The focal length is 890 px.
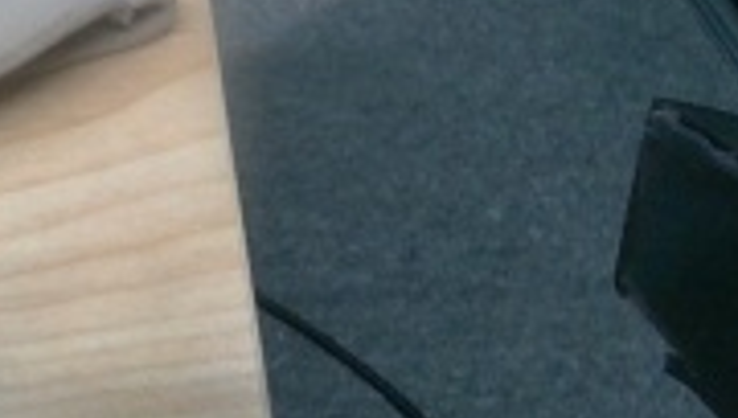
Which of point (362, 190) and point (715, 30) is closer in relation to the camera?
point (362, 190)

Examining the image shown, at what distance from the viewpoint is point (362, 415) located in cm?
81.6

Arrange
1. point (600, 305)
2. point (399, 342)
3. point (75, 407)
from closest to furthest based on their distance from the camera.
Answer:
point (75, 407)
point (399, 342)
point (600, 305)

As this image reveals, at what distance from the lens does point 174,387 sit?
0.131 meters

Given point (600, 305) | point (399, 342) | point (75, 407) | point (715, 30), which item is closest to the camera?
point (75, 407)

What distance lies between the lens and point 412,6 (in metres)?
1.165

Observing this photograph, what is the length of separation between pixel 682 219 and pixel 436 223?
0.861 meters

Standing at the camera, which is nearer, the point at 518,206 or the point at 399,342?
the point at 399,342

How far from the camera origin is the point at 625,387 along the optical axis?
87.3 cm

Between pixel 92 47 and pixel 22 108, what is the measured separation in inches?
0.85

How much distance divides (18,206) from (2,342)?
2.6cm

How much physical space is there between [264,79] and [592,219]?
388 millimetres

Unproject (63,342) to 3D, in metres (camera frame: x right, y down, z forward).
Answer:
(-0.046, 0.020, 0.131)

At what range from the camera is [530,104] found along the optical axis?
108.2cm

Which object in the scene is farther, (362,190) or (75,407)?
(362,190)

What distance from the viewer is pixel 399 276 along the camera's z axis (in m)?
0.909

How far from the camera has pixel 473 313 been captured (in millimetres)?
896

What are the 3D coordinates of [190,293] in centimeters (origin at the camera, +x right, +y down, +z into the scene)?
(-2.8, 1.3, 14.2)

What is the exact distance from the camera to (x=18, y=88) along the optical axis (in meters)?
0.164

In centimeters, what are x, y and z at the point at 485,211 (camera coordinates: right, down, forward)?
(11.5, 0.0, 97.5)

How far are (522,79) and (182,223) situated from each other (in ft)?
3.251

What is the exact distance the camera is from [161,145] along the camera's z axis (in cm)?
16.0

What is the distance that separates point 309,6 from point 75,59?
3.282ft
